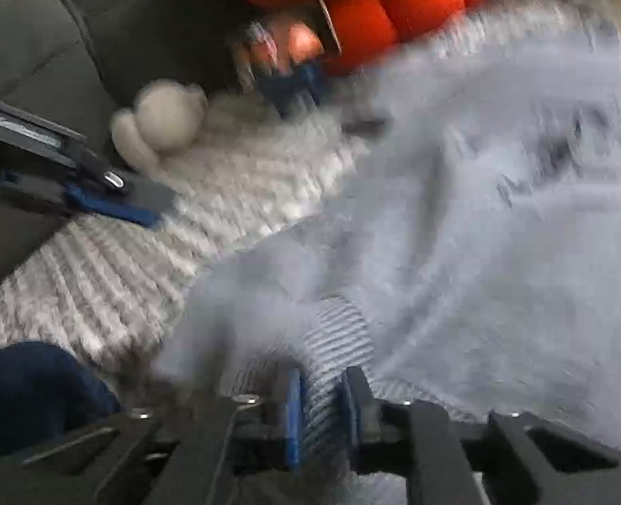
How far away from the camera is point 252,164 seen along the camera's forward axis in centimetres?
52.0

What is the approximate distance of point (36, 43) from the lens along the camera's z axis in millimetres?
737

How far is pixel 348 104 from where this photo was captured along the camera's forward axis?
0.506m

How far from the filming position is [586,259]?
22.8 centimetres

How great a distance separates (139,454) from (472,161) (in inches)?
11.69

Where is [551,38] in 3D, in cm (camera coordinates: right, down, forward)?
(25.0, -22.3, 43.6)

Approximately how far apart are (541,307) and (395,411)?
14.7cm

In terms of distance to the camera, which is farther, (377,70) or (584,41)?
(377,70)

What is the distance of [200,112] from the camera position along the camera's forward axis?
2.319 feet

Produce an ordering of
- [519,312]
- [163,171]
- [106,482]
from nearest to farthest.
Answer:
[106,482], [519,312], [163,171]

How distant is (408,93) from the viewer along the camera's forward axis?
45.5 cm

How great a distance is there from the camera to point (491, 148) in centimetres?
33.1

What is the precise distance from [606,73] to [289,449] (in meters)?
0.408

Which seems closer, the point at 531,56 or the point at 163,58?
the point at 531,56

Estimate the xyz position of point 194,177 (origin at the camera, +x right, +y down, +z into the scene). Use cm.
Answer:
(-13.8, -8.9, 57.5)

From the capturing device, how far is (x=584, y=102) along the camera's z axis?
0.332 meters

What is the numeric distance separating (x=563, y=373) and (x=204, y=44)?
600mm

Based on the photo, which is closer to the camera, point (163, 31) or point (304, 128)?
point (304, 128)

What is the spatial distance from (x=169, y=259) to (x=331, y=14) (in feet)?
1.245

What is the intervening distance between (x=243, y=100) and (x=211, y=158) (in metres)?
0.130

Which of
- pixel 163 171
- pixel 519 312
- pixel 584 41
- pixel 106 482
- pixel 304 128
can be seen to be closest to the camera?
pixel 106 482

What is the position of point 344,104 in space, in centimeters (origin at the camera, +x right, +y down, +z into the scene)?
(3.6, -15.8, 51.2)

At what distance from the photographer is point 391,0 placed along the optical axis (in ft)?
1.908
